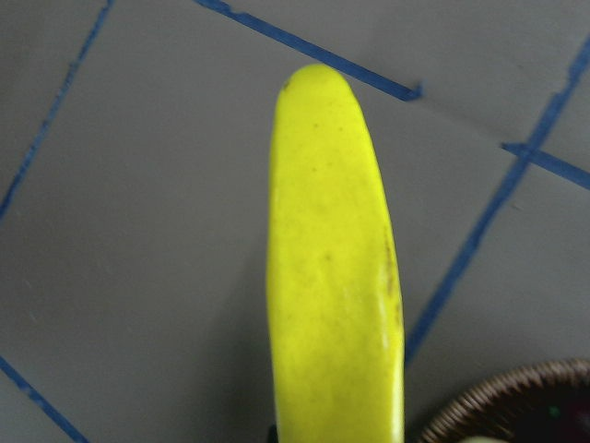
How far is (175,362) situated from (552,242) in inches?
12.18

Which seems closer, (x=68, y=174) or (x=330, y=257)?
(x=330, y=257)

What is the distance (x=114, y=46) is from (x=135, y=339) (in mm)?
278

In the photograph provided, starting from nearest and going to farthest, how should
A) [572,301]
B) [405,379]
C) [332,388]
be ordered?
[332,388] < [572,301] < [405,379]

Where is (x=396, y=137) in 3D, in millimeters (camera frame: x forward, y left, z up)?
(328, -77, 64)

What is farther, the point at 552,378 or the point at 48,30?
the point at 48,30

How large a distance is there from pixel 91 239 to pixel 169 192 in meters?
0.09

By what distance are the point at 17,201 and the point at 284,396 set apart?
0.43m

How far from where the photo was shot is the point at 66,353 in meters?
0.40

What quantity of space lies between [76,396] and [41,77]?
12.51 inches

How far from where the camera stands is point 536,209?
29.6 cm

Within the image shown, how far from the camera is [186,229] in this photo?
0.37m

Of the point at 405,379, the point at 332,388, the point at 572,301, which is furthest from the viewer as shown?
the point at 405,379

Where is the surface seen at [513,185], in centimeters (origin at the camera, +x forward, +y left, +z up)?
(30.1, -15.4, 2.4)

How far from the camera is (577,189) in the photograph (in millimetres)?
290

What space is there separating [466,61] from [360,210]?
9.93 inches

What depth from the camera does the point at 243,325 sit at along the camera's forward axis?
13.87 inches

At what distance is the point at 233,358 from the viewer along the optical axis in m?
0.35

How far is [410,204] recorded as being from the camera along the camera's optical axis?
321 mm

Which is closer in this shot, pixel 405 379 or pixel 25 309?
pixel 405 379

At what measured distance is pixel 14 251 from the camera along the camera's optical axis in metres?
0.43

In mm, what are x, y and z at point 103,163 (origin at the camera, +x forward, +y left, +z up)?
(405, 183, 53)

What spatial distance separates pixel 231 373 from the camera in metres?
0.35
